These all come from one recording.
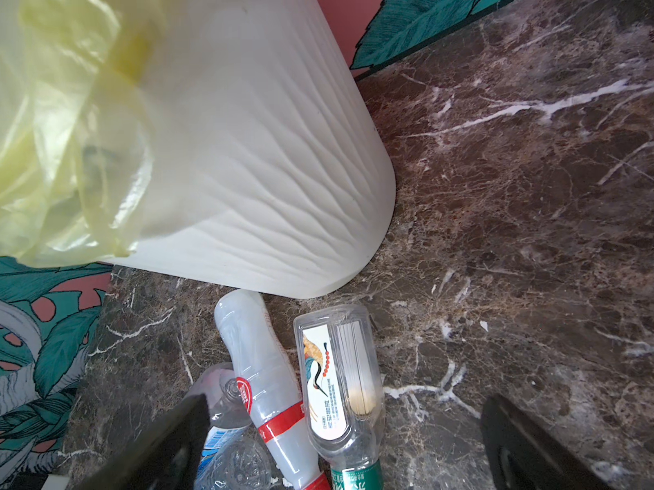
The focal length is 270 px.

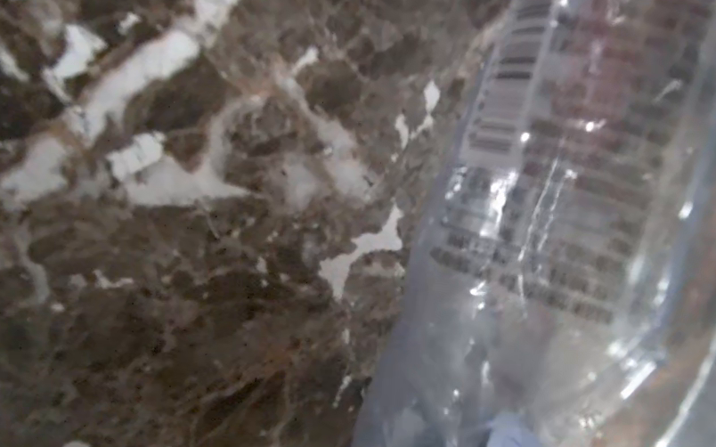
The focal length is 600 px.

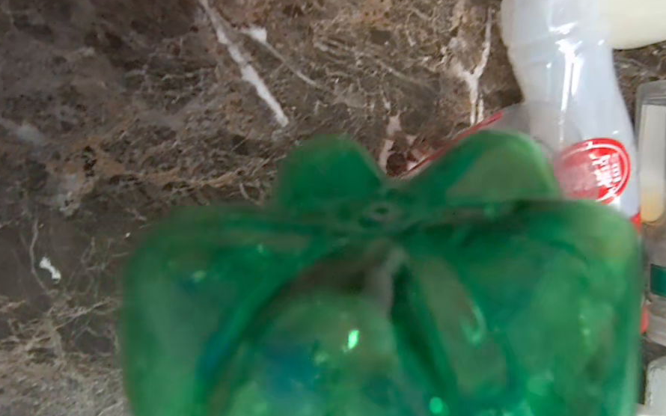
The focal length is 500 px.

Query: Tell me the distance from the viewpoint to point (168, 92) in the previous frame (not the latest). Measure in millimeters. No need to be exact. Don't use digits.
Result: one hundred four millimetres
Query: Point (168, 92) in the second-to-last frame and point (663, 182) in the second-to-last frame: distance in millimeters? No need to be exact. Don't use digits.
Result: seventy-seven millimetres
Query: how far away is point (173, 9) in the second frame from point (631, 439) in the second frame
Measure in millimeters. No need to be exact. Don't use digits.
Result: ninety-one millimetres
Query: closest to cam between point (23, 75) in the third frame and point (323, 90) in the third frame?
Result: point (23, 75) in the third frame
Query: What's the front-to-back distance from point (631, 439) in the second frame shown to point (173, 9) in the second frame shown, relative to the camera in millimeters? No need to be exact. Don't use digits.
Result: thirty-four millimetres
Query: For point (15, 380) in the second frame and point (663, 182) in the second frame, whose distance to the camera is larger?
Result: point (15, 380) in the second frame
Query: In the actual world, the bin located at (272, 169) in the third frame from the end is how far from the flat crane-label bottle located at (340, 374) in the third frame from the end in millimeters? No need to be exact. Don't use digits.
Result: one hundred forty-seven millimetres
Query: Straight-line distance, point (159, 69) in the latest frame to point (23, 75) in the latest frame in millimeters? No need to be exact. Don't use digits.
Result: forty-seven millimetres
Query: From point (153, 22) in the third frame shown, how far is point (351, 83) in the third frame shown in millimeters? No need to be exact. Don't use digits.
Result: ninety-one millimetres
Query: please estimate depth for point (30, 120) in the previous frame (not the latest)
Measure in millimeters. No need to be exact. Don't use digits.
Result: one hundred one millimetres
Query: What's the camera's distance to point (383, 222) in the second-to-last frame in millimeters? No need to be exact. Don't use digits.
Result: one hundred fourteen millimetres
